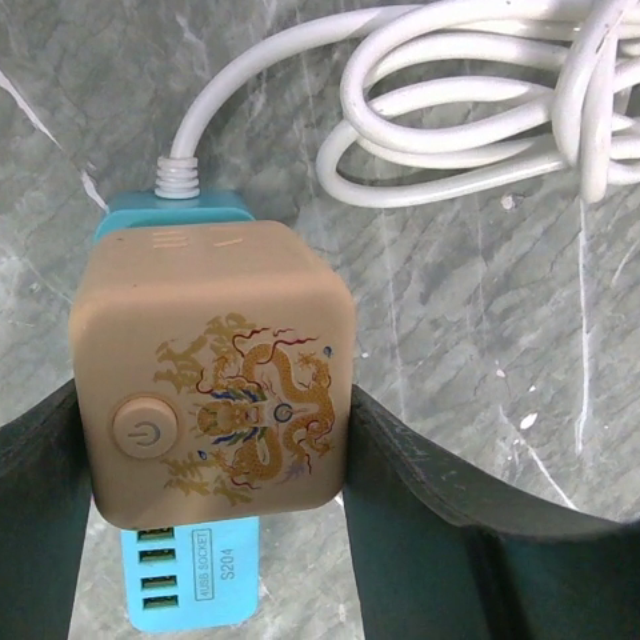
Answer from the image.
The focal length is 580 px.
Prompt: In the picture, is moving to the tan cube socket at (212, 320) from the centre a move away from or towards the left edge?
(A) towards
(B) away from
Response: (A) towards

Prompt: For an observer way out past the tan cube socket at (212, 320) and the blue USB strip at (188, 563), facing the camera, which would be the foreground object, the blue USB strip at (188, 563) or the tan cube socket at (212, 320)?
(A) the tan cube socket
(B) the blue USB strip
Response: (B) the blue USB strip

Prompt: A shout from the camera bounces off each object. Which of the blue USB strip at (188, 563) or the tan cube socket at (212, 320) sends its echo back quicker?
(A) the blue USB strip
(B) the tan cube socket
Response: (B) the tan cube socket

